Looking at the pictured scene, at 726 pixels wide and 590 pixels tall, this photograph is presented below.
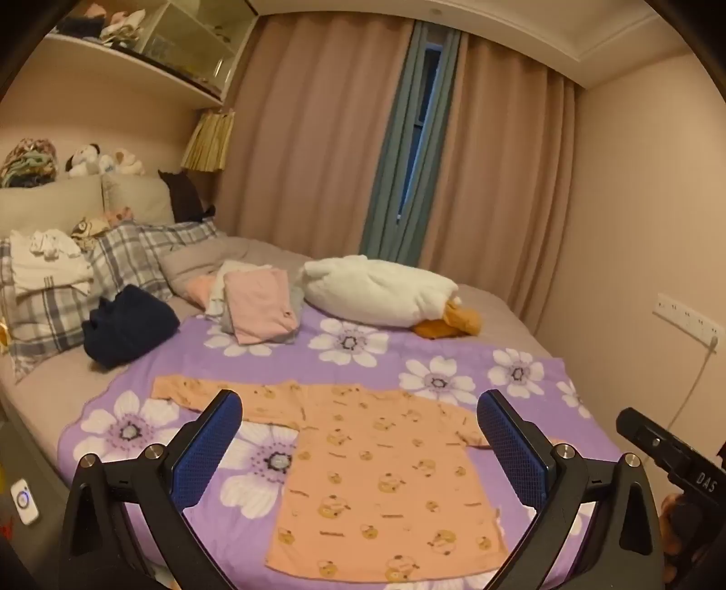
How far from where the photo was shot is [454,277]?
1619 mm

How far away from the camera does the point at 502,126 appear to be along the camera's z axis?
50.48 inches

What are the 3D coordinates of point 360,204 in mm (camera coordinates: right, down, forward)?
(-14, -620, 1543)

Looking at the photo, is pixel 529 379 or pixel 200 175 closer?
pixel 529 379

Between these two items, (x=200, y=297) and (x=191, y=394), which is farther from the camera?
(x=200, y=297)

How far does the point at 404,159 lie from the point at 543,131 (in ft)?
3.250

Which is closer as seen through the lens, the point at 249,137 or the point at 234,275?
the point at 234,275

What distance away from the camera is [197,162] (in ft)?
4.458

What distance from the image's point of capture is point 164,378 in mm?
514

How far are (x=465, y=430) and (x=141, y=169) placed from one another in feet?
5.916

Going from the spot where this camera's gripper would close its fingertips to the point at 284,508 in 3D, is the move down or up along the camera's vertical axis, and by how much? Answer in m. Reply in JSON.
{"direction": "down", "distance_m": 0.259}

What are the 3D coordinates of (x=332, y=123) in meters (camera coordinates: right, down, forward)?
(-0.187, -1.134, 1.401)

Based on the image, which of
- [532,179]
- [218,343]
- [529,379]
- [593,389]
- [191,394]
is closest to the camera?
[191,394]

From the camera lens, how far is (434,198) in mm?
1478

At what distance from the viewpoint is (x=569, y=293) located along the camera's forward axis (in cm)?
136.3

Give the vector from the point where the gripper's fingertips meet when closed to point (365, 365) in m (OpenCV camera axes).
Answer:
(0.006, 0.121, 0.671)

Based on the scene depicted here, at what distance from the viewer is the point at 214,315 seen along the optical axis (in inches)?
32.25

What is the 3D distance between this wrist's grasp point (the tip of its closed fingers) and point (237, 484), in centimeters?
37.9

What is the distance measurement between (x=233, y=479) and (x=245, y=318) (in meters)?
0.522

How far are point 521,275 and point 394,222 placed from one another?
885mm

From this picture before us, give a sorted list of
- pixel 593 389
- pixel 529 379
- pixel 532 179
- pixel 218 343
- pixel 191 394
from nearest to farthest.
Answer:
pixel 191 394 < pixel 218 343 < pixel 529 379 < pixel 593 389 < pixel 532 179

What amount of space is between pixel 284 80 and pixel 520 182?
1635 mm

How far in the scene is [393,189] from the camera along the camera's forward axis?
4.895 feet

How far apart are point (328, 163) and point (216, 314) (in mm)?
1149

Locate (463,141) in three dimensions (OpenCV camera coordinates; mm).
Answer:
(590, -1006, 1359)

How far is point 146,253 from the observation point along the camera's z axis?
0.850 meters

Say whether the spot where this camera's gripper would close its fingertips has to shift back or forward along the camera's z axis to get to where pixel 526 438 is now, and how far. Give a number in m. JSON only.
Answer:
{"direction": "back", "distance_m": 0.056}
